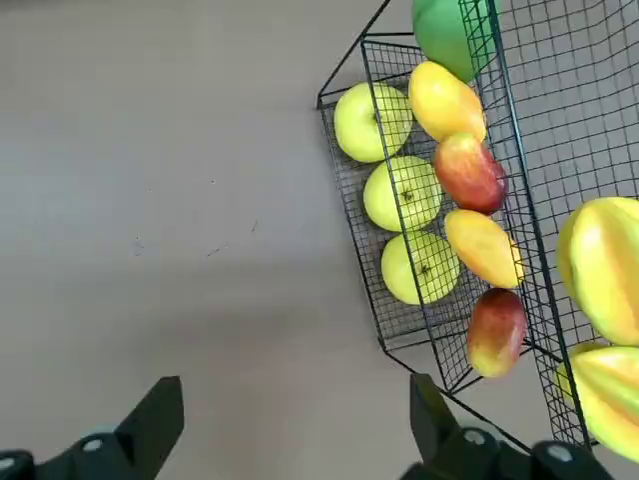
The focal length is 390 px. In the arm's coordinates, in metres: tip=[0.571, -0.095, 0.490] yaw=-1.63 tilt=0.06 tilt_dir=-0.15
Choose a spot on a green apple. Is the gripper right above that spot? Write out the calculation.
Green apple: at (357, 135)
Going straight down, the gripper lands at: (315, 257)
Error right in the image ≈ 0.061 m
Error up in the image ≈ 0.178 m
Image right, in the arm's axes = (cos(yaw), sin(yaw)) = (cos(-1.63), sin(-1.63)) = (-0.059, -0.998)
Image up, in the arm's axes = (-sin(yaw), cos(yaw)) = (0.998, -0.059)
Move = error right × image right + error up × image up = 0.061 × (-0.059, -0.998) + 0.178 × (0.998, -0.059) = (0.174, -0.071) m
Target = tip + move = (0.571, -0.095) + (0.174, -0.071) = (0.745, -0.166) m
Distance to move = √(0.174² + (-0.071)²) = 0.188 m
Lined up (within 0.02 m)? 0.188 ≥ 0.02, so no
